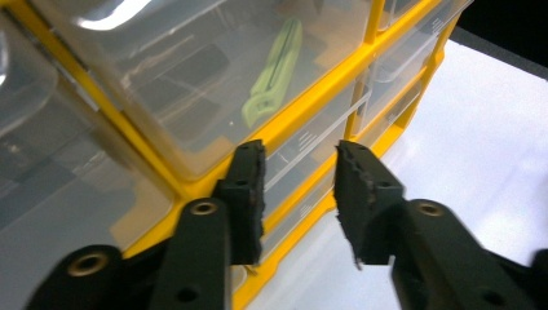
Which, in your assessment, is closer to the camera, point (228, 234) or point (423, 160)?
point (228, 234)

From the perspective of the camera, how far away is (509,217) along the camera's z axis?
1.003ft

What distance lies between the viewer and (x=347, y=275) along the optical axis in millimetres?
290

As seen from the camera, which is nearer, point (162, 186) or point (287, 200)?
point (162, 186)

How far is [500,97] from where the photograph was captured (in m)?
0.389

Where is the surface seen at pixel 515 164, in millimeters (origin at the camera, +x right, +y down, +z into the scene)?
(291, 11, 336)

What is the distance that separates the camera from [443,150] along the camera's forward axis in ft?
1.165

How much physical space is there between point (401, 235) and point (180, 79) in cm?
7.9

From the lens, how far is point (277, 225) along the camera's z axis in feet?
0.710

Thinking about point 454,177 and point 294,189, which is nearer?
point 294,189

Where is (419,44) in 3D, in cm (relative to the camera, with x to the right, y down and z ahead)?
(10.0, -7.7, 19.3)

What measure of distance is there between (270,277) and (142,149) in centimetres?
23.3

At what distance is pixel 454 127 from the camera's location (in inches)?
14.59

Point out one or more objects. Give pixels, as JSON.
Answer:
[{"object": "pale green clip", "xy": [274, 71]}]

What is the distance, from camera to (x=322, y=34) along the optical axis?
126 millimetres

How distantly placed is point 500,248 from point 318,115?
0.889ft

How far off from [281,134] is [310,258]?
211mm

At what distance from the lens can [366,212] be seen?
0.259 ft
